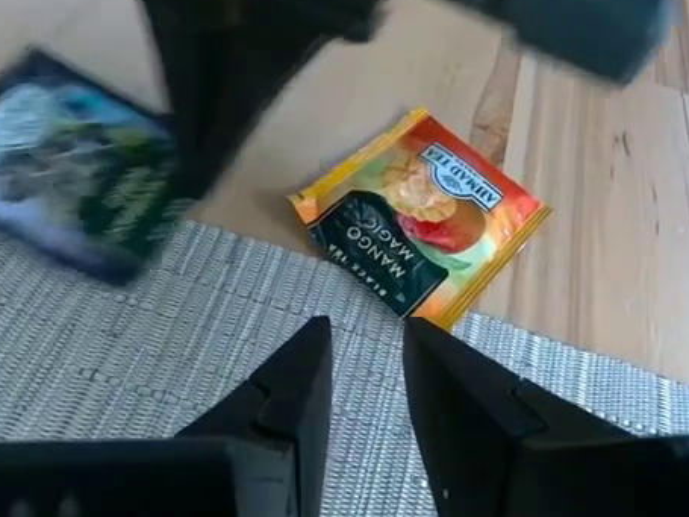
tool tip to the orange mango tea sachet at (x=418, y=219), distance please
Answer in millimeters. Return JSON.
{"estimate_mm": 67}
